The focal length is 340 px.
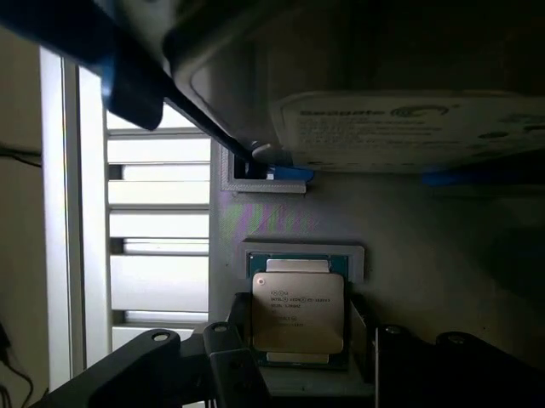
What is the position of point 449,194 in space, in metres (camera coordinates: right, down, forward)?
(0.085, -0.007, 0.160)

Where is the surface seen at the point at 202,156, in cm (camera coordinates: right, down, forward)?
(-3.6, -2.7, 17.5)

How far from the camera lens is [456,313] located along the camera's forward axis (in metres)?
0.162

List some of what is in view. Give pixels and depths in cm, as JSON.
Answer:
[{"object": "grey holder pocket", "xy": [353, 256], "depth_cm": 15.5}, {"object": "cpu", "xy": [298, 315], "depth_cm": 15.2}]

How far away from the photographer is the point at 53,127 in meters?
0.179

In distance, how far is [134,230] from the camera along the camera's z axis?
182 mm

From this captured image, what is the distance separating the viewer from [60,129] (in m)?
0.179

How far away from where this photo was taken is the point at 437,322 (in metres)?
0.163

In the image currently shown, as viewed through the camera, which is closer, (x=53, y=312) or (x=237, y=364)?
(x=237, y=364)

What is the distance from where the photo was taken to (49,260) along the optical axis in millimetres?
183

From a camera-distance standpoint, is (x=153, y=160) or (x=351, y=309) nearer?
(x=351, y=309)

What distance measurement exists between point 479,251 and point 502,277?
0.017 metres

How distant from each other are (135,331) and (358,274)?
0.405 feet

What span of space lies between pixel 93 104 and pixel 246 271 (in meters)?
0.122

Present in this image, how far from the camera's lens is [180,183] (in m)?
0.177

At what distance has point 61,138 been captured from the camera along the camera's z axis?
7.04 inches

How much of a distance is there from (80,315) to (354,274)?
0.151 m

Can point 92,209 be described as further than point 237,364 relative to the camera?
Yes
